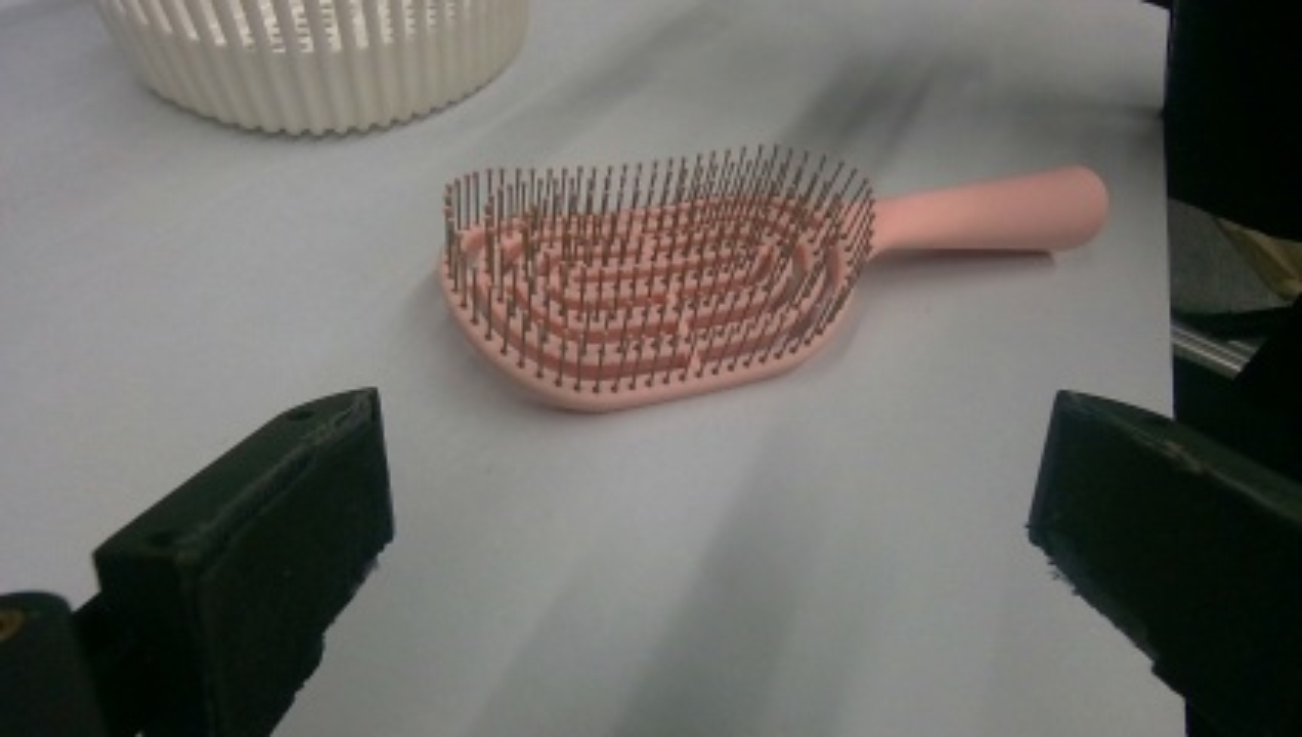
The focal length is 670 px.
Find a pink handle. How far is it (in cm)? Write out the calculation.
Position in the image: (1036, 210)
Opposite edges: (983, 181), (995, 251)
Span in the image = √((995 − 983)² + (251 − 181)²) = 71 px
Physical span ≈ 2.4 cm
Depth = focal length × physical span / span in the image = 670 × 2.4 / 71 = 22.6 cm
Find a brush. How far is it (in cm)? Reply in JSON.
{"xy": [649, 280], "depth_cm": 19.0}
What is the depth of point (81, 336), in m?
0.165
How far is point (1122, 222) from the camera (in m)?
0.274
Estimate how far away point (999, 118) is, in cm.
31.3
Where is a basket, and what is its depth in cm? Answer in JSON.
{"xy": [277, 66], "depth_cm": 19.8}
